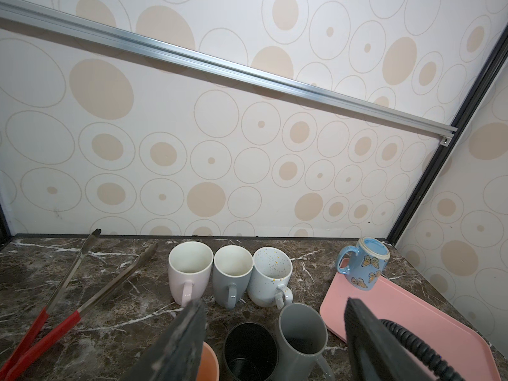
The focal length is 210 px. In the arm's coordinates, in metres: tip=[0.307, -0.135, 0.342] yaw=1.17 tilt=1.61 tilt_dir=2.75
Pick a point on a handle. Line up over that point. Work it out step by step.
Handle: pixel (35, 352)
Spot straight below the gripper: below the image
Gap right in the image ≈ -0.269 m
Gap up in the image ≈ 0.127 m
Image right, in the arm's axes = (cos(yaw), sin(yaw)) = (cos(1.17), sin(1.17)) = (0.390, 0.921)
Image up, in the arm's axes = (-sin(yaw), cos(yaw)) = (-0.921, 0.390)
Move = gap right × image right + gap up × image up = -0.269 × (0.390, 0.921) + 0.127 × (-0.921, 0.390) = (-0.222, -0.198) m
New position = tip + move = (0.307, -0.135) + (-0.222, -0.198) = (0.085, -0.333) m
Length of the move = √((-0.222)² + (-0.198)²) = 0.297 m
Already lined up (within 0.02 m)? 0.297 ≥ 0.02, so no
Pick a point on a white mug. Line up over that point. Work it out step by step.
White mug: pixel (270, 292)
Spot straight below the gripper: below the image
Gap right in the image ≈ 0.064 m
Gap up in the image ≈ 0.255 m
Image right, in the arm's axes = (cos(yaw), sin(yaw)) = (cos(1.17), sin(1.17)) = (0.390, 0.921)
Image up, in the arm's axes = (-sin(yaw), cos(yaw)) = (-0.921, 0.390)
Move = gap right × image right + gap up × image up = 0.064 × (0.390, 0.921) + 0.255 × (-0.921, 0.390) = (-0.210, 0.158) m
New position = tip + move = (0.307, -0.135) + (-0.210, 0.158) = (0.097, 0.023) m
Length of the move = √((-0.210)² + 0.158²) = 0.263 m
Already lined up (within 0.02 m)? 0.263 ≥ 0.02, so no
